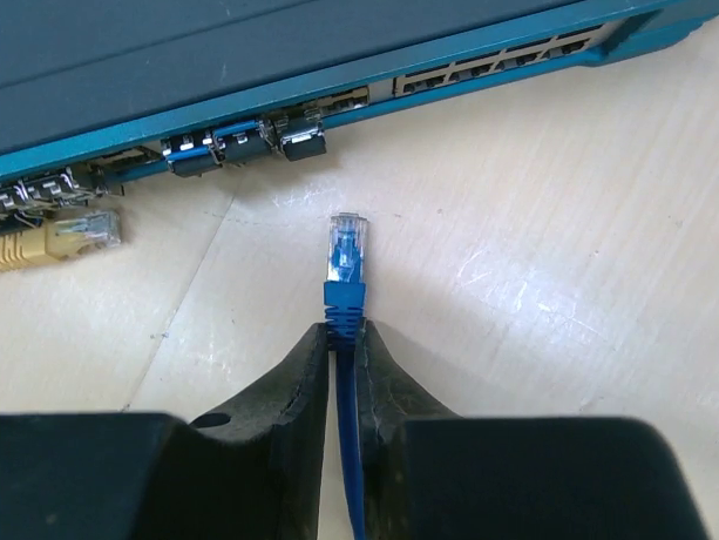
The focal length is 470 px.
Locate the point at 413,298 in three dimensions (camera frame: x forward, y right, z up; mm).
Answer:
(159, 18, -10)

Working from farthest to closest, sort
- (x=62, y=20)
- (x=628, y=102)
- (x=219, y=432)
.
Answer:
1. (x=628, y=102)
2. (x=62, y=20)
3. (x=219, y=432)

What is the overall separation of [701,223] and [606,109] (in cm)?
5.0

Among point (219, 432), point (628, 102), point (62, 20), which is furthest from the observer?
point (628, 102)

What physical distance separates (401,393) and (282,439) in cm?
3.2

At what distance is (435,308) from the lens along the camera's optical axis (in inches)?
6.25

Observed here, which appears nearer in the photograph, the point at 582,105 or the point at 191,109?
the point at 191,109

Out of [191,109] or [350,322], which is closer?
[191,109]

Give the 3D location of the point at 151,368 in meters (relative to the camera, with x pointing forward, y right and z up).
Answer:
(0.162, -0.073, -0.035)

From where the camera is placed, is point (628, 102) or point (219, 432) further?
point (628, 102)

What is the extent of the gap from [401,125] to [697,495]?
6.41 inches

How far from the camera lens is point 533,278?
0.517ft

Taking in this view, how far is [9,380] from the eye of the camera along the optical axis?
164 mm

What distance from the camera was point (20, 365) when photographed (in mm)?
164

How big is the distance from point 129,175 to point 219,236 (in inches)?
1.36

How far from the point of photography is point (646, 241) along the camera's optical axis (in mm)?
156

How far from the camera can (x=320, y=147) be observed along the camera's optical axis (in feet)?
0.468

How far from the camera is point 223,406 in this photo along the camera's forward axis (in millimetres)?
82

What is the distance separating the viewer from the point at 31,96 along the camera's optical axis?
116 millimetres

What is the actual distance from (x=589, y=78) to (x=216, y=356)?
0.159 meters

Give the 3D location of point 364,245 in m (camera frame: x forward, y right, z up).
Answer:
(0.151, 0.002, 0.008)

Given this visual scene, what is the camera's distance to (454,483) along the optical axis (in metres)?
0.031

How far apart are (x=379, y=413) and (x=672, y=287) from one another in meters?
0.131
